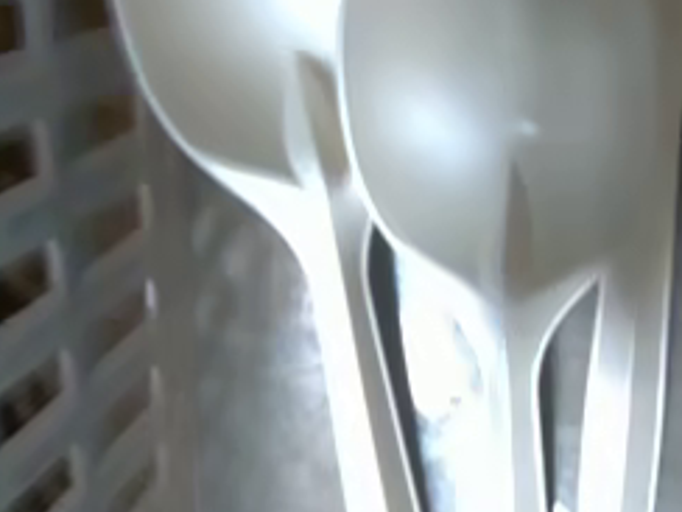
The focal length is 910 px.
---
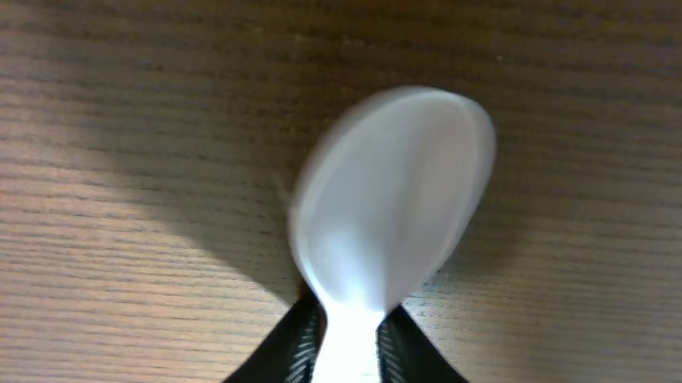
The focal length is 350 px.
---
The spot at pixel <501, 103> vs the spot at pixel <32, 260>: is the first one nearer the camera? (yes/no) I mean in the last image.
Yes
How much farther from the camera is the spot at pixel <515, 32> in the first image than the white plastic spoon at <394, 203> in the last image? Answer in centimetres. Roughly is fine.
2 cm
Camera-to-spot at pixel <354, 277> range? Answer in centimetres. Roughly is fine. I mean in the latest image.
Approx. 8 cm
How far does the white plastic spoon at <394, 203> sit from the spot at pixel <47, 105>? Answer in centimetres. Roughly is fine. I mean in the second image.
Approx. 7 cm
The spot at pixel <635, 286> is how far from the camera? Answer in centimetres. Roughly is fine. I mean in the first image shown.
Approx. 12 cm
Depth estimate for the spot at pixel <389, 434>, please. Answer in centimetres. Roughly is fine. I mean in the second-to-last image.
Approx. 14 cm
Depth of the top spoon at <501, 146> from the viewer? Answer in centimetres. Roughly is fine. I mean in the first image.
Approx. 10 cm
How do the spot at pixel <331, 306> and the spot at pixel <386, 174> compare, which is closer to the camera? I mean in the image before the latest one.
The spot at pixel <386, 174>
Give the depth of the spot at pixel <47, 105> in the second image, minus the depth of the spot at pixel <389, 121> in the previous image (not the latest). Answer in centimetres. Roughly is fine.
-3 cm
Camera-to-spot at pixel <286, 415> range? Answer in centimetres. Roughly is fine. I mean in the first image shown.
Approx. 15 cm
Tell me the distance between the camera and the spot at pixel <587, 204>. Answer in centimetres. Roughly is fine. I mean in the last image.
Approx. 7 cm
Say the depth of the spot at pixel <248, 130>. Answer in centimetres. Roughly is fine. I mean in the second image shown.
Approx. 6 cm
